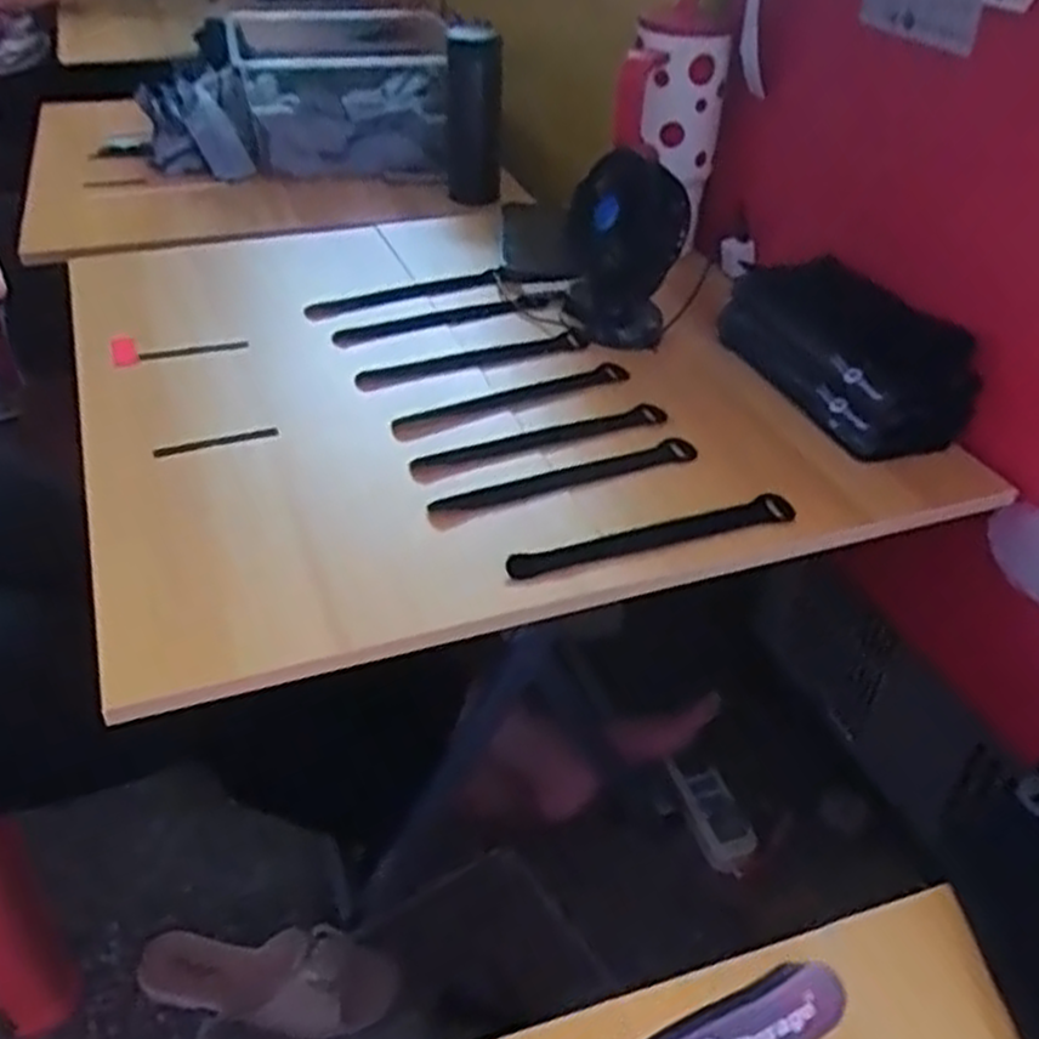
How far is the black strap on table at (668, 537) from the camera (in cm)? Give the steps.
Endpoints: (506, 568), (791, 504)
Real size ≈ 18.4 cm
Size in pixels = √((791 - 506)² + (568 - 504)²) = 292 px
Focal length ≈ 970 px
Distance from the camera = focal length × real size / size in pixels = 970 × 18.4 / 292 = 61.1 cm
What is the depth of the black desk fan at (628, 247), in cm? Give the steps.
Endpoints: (646, 156), (597, 342)
Real size ≈ 16.8 cm
Size in pixels = √((646 - 597)² + (342 - 156)²) = 192 px
Distance from the camera = focal length × real size / size in pixels = 970 × 16.8 / 192 = 84.9 cm
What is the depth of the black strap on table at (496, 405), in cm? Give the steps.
Endpoints: (392, 432), (626, 369)
Real size ≈ 18.7 cm
Size in pixels = √((626 - 392)² + (432 - 369)²) = 242 px
Distance from the camera = focal length × real size / size in pixels = 970 × 18.7 / 242 = 75.0 cm
